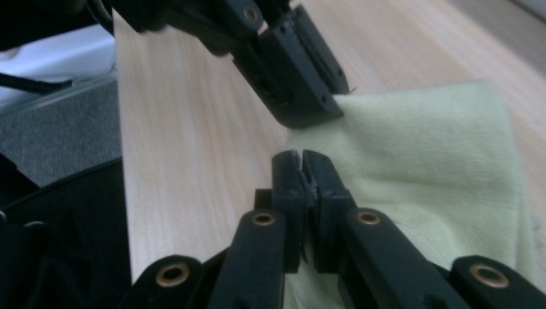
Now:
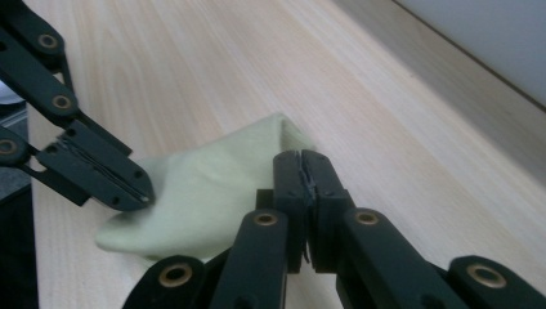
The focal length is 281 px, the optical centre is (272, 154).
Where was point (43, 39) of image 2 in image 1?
moved
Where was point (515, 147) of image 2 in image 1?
out of view
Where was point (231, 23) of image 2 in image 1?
[357, 42]
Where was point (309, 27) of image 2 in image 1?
[457, 59]
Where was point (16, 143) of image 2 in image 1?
moved
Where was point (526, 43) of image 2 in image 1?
out of view
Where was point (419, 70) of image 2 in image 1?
out of view
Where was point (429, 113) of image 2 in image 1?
out of view
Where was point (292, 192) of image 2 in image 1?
on the gripper
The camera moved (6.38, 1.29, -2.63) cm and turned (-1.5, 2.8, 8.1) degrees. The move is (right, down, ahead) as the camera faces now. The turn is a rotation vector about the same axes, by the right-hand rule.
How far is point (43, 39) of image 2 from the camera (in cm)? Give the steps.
Same point in image 1: it moved, so can't triangulate
Estimated depth ≈ 10.0 cm
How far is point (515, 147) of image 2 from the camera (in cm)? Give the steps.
Same point in image 1: out of view, so can't triangulate
Estimated depth ≈ 12.8 cm
